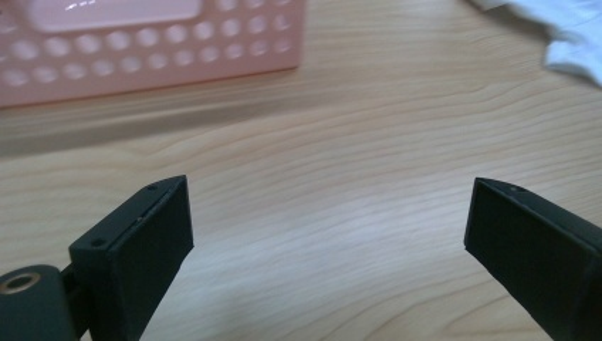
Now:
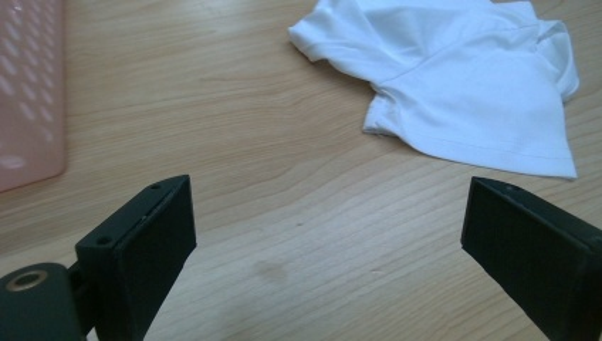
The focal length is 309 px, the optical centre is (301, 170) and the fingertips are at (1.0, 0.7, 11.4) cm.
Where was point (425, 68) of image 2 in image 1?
out of view
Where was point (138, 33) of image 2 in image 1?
out of view
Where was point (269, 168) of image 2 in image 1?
[465, 84]
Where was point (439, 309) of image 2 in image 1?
out of view
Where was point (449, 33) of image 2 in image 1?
out of view
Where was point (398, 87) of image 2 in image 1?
[581, 32]
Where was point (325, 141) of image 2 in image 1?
[511, 71]
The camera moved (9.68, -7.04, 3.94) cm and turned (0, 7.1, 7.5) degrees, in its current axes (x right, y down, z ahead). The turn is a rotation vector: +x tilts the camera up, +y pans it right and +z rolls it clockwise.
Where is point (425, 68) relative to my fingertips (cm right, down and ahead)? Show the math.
In image 1: out of view, so can't triangulate
Estimated depth ≈ 23.2 cm
Right of the camera = (x - centre x) * depth / focal length = (425 - 301) * 23.2 / 309 = 9.3 cm
Down from the camera = (y - centre y) * depth / focal length = (68 - 170) * 23.2 / 309 = -7.7 cm
From the fingertips = (right, down, depth) - fingertips = (9.3, -7.7, 23.2) - (1.0, 0.7, 11.4) = (8.3, -8.4, 11.8) cm
Between the fingers? no
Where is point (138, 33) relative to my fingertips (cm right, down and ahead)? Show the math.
In image 1: out of view, so can't triangulate
Estimated depth ≈ 25.4 cm
Right of the camera ≈ -13.5 cm
Down from the camera ≈ -11.4 cm
From the fingertips = (right, down, depth) - fingertips = (-13.5, -11.4, 25.4) - (1.0, 0.7, 11.4) = (-14.5, -12.1, 14.0) cm
Between the fingers? no
